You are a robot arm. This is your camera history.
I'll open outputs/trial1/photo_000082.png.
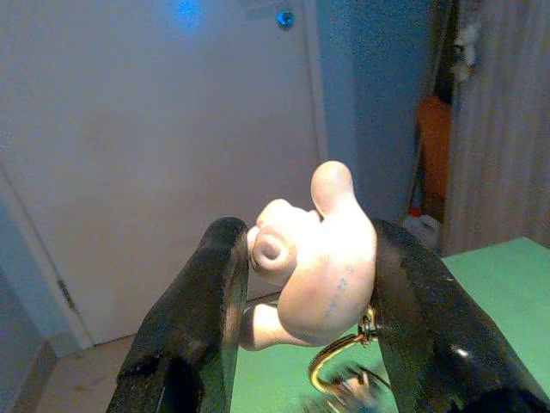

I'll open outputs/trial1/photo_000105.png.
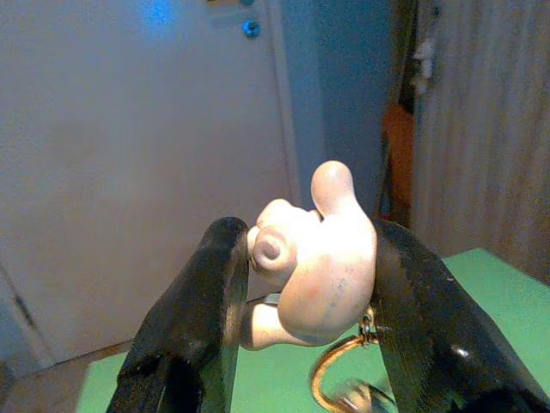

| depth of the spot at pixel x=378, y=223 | 88 mm |
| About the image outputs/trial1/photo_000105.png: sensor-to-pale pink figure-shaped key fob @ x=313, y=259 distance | 80 mm |
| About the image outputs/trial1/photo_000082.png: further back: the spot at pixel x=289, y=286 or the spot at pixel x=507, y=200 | the spot at pixel x=507, y=200 |
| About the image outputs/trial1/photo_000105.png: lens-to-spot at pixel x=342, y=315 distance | 80 mm |
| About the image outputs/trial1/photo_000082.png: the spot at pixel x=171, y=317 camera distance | 61 mm |
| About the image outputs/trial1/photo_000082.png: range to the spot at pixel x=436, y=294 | 63 mm |
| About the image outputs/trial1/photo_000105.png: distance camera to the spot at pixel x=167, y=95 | 876 mm |
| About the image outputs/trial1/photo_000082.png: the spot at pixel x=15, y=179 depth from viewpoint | 852 mm |
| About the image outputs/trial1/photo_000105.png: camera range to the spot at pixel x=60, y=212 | 877 mm |
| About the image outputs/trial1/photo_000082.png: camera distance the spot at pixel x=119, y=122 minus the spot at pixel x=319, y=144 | -155 mm |
